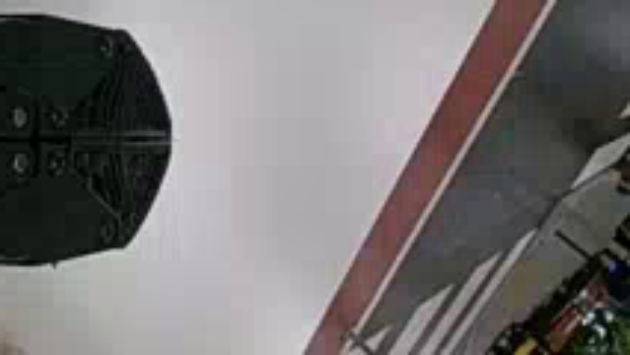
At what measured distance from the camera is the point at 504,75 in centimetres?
303.4

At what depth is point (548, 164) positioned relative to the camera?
16.716 feet

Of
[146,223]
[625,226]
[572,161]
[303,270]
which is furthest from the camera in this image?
[625,226]

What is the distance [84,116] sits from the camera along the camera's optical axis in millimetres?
162

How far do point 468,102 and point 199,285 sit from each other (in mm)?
2817

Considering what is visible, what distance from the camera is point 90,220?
0.549ft

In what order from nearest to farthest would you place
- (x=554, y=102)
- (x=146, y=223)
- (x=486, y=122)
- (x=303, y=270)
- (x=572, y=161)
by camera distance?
(x=146, y=223), (x=303, y=270), (x=486, y=122), (x=554, y=102), (x=572, y=161)

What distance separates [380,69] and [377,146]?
9.5 cm

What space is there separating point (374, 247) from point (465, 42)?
309.4 cm

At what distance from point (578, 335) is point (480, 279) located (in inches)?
191.17

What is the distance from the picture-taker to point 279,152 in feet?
1.438

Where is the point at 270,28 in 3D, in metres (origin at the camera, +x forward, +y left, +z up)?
(0.351, 0.023, 0.082)

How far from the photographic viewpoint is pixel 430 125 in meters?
3.222

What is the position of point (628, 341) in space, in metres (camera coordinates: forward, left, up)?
(9.471, -4.801, -2.524)

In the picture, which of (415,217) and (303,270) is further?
(415,217)

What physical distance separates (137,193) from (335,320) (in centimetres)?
377.0

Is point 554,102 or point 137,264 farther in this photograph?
point 554,102

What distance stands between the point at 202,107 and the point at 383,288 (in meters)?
3.629

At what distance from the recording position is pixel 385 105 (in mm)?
502

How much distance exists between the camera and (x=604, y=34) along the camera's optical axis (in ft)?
13.065

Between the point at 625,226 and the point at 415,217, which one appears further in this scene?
the point at 625,226

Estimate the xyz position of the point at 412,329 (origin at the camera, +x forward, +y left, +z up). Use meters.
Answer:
(5.145, -0.792, -1.214)

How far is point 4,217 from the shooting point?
140mm
